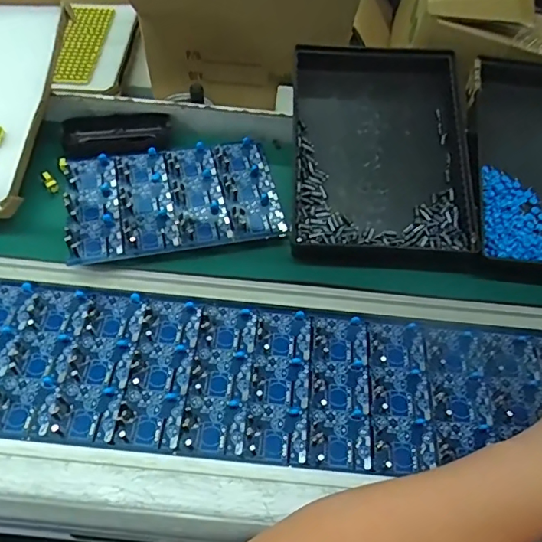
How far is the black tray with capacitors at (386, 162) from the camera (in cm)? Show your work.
Opposite edges: (384, 50), (384, 250)
Actual size ≈ 20.9 cm
Size in pixels = 250 - 50 = 200 px
Focal length ≈ 510 px
Distance from the camera = focal length * actual size / size in pixels = 510 * 20.9 / 200 = 53.3 cm
